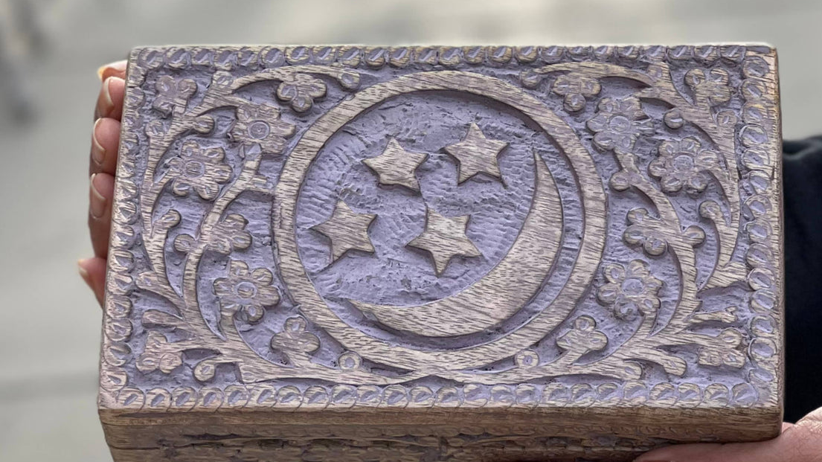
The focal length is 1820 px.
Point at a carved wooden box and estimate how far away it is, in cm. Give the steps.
Position in the image: (438, 260)
Edge pixels: (109, 288), (781, 236)
Size in the image = sqrt((781 - 109)**2 + (288 - 236)**2) = 674 px
Physical size ~ 25.0 cm
Depth = focal length * physical size / size in the image = 1820 * 25.0 / 674 = 67.5 cm
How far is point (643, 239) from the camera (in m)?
0.67
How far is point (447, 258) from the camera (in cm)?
67.2
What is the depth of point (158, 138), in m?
0.69
